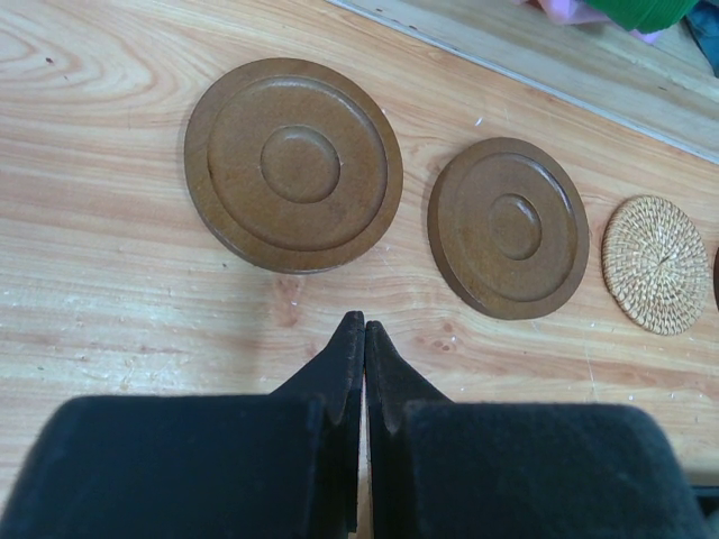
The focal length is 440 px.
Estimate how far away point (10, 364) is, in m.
0.17
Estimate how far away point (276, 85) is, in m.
0.22
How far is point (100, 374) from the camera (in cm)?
18.6
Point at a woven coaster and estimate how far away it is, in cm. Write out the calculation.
Position in the image: (655, 263)
Edges: (656, 197), (656, 332)
Size in the image = 332 − 197 = 135 px
Actual size ≈ 9.7 cm
Distance from the camera = focal length × actual size / size in the image = 440 × 9.7 / 135 = 31.6 cm
